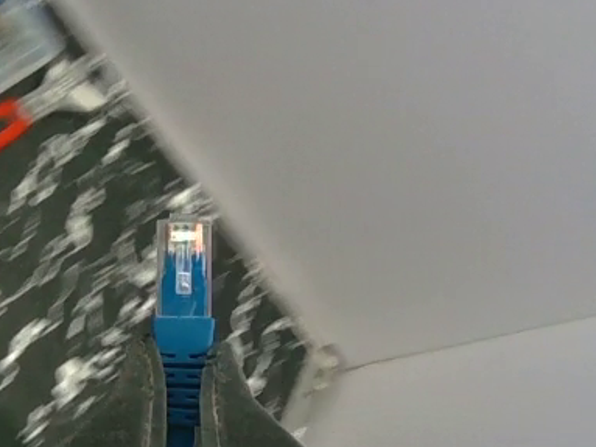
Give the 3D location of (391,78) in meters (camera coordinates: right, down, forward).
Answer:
(0.081, -0.130, 0.641)

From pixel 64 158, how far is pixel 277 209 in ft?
0.83

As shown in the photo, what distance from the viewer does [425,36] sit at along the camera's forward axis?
61.2 centimetres

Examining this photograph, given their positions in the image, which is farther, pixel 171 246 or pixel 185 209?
pixel 185 209

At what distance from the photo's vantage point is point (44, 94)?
599 millimetres

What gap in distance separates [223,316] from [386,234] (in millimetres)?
195

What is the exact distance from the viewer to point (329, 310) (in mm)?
829

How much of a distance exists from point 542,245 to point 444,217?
0.311 ft

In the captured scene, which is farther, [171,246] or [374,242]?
[374,242]

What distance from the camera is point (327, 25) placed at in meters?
0.63

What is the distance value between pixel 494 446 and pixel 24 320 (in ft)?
1.44

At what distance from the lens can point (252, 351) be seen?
0.74 metres

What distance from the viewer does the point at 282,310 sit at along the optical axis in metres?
0.82

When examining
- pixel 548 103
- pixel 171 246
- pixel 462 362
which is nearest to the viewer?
pixel 171 246

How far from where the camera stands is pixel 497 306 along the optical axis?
753 mm

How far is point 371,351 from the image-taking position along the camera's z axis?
0.85 m

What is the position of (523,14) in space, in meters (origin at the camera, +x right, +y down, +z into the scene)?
(0.177, -0.166, 0.582)

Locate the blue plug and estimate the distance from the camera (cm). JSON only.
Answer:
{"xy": [184, 271], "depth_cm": 13.9}
